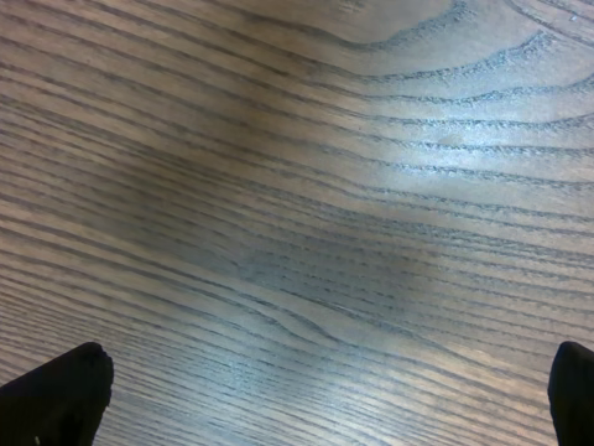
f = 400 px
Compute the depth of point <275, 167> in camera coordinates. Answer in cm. 15.2 centimeters.
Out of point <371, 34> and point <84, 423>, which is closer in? Point <84, 423>.
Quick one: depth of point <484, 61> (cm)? 13.5 centimeters.
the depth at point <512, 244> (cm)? 14.9 centimeters.
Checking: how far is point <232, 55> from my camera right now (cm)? 14.4 centimeters.
